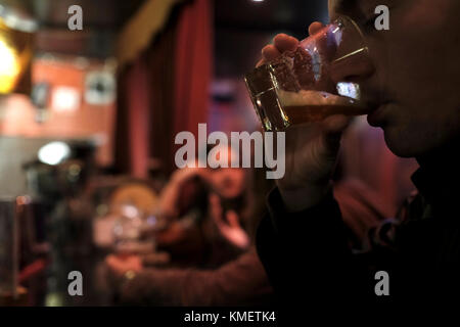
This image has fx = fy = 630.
Which is nearer to us in this shot, the spot at (x=303, y=188) or the drinking glass at (x=310, y=79)?
the drinking glass at (x=310, y=79)
i need the depth for the spot at (x=417, y=137)
In inches, please. Round it.
approx. 17 inches
How far is the drinking glass at (x=310, y=79) from the spot at (x=442, y=154)? In inches, please. Round it.
approx. 4 inches
Range to the spot at (x=442, y=154)? In inches, please. Round it.
approx. 18 inches
How far away from the viewer does the spot at (x=434, y=101) sit? In inches, please. Round it.
approx. 16 inches
